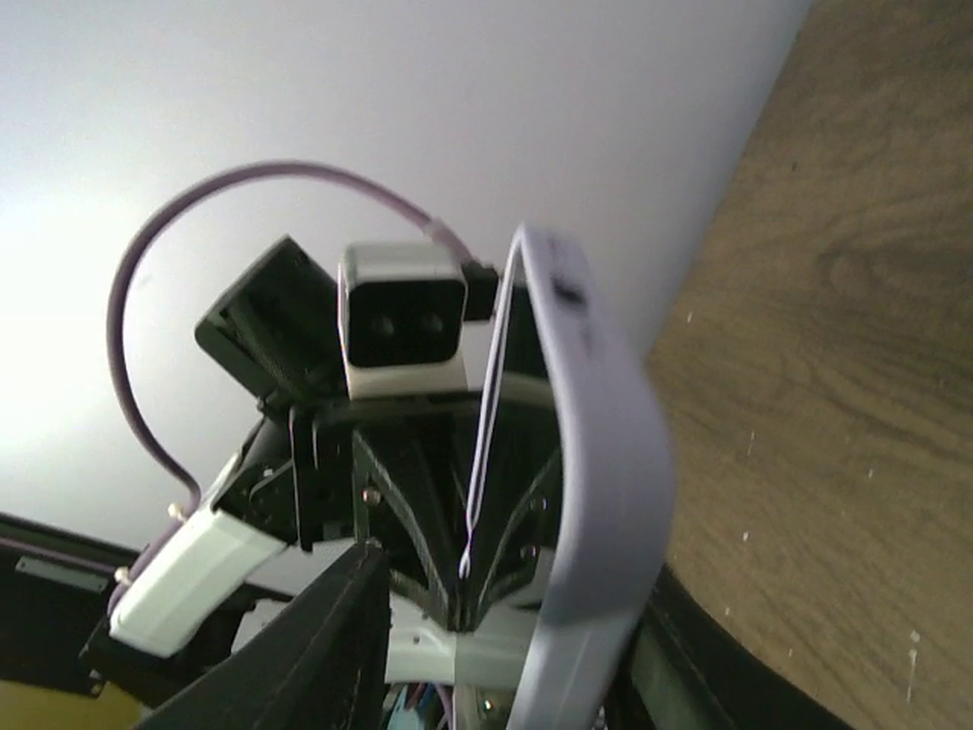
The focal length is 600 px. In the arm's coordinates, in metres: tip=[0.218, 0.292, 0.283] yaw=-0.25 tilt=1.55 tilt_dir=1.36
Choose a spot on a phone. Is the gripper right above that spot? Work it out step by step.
Phone: at (589, 437)
Where the gripper would land: right of the image
Offset right in the image ≈ 0.037 m (as if seen from straight overhead; perspective puts the point's pixel left of the landing spot)
Offset up in the image ≈ -0.013 m
Image right, in the arm's axes = (cos(yaw), sin(yaw)) = (cos(-0.25), sin(-0.25)) = (0.969, -0.247)
Image up, in the arm's axes = (-sin(yaw), cos(yaw)) = (0.247, 0.969)
Move = offset right × image right + offset up × image up = 0.037 × (0.969, -0.247) + (-0.013) × (0.247, 0.969) = (0.033, -0.022) m
Goal = tip + move = (0.218, 0.292) + (0.033, -0.022) = (0.251, 0.270) m
Distance to move = √(0.033² + (-0.022)²) = 0.040 m
Lined up (within 0.02 m)? 0.040 ≥ 0.02, so no
